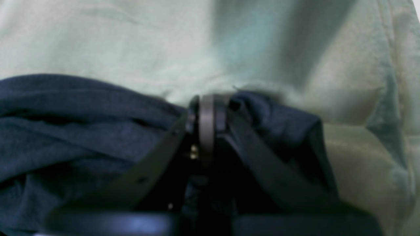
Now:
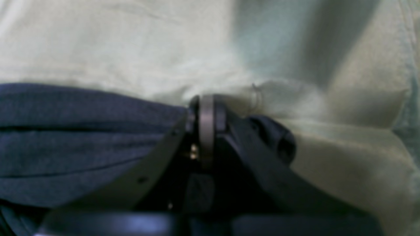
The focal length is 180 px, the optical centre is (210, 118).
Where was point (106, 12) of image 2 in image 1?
[84, 18]
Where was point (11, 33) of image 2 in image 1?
out of view
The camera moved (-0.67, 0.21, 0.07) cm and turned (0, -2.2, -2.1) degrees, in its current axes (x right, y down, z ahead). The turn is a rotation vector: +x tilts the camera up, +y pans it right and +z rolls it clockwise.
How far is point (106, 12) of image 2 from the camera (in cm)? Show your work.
Same point in image 1: (84, 18)
Lens distortion: small
Corrected for the turn = (84, 18) rotated by (0, 2.2, 2.1) degrees = (98, 16)
Disparity in x = 98 − 106 = -8 px, too small to triangulate
Depth ≈ 12.7 cm
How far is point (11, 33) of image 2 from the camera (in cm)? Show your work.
Same point in image 1: out of view, so can't triangulate
Depth ≈ 12.8 cm
